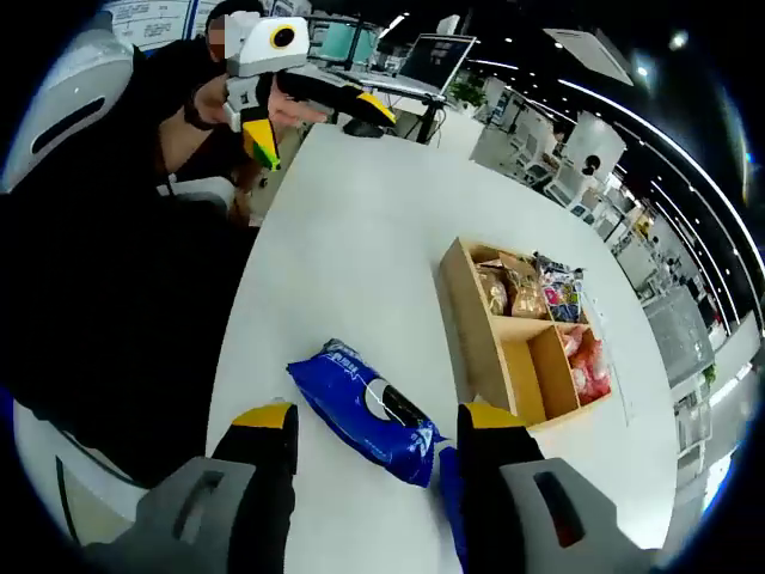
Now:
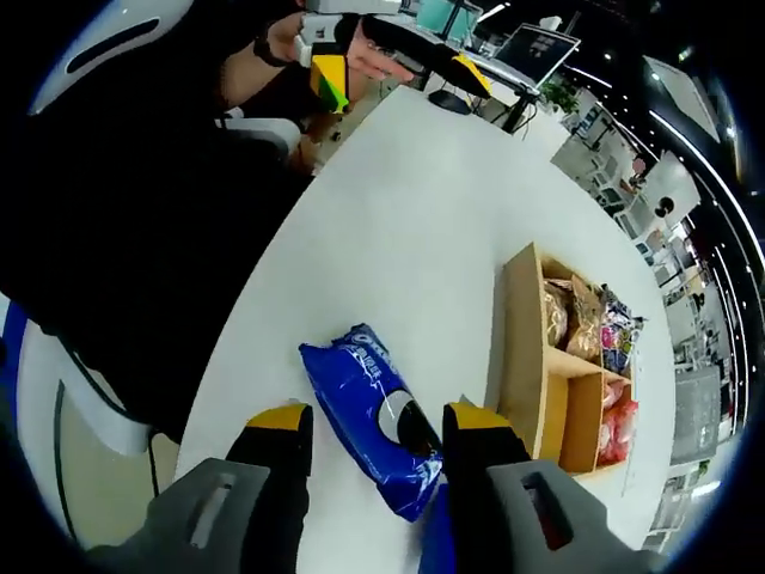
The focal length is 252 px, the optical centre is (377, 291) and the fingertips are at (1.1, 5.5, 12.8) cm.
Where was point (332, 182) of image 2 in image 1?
[277, 226]
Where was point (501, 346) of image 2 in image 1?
[453, 326]
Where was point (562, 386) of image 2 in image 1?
[522, 348]
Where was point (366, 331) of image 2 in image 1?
[336, 342]
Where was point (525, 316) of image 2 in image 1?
[466, 297]
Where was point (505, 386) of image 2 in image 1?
[468, 359]
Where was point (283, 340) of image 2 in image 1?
[271, 362]
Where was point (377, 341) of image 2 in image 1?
[347, 347]
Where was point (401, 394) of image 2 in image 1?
[378, 381]
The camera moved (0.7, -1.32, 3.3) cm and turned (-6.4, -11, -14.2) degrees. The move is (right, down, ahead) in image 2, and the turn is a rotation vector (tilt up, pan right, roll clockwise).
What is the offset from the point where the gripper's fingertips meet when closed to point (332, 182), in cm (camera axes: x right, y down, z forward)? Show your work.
In image 1: (277, 226)
Lens distortion: too large to triangulate
Estimated depth ≈ 22.8 cm
Right of the camera ≈ -4.4 cm
Down from the camera ≈ -10.7 cm
Offset = (right, down, depth) − fingertips = (-4.4, -10.7, 22.8) − (1.1, 5.5, 12.8) = (-5.5, -16.2, 10.0) cm
Between the fingers? no
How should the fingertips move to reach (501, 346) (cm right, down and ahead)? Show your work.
In image 1: (453, 326)
Lens distortion: too large to triangulate
Estimated depth ≈ 19.3 cm
Right of the camera ≈ 10.5 cm
Down from the camera ≈ 4.6 cm
Offset = (right, down, depth) − fingertips = (10.5, 4.6, 19.3) − (1.1, 5.5, 12.8) = (9.4, -0.9, 6.5) cm
Between the fingers? no
